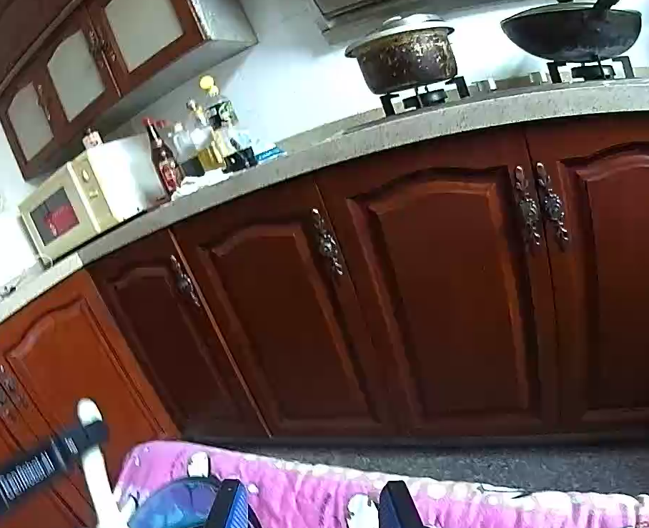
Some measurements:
Comparing the spot at pixel [262, 339] and the spot at pixel [184, 437], the more distant object is the spot at pixel [184, 437].
The range offset of the spot at pixel [242, 342] beyond the spot at pixel [617, 212] is 44.5 cm.
Seen from the camera, the spot at pixel [217, 476] lies at a depth of 36.4 cm.
The depth at the spot at pixel [251, 245] is 96.7 cm.
The camera sees the spot at pixel [511, 404] at a depth of 88.2 cm.
From the spot at pixel [617, 212] to the spot at pixel [262, 339] it is 83.9 cm.
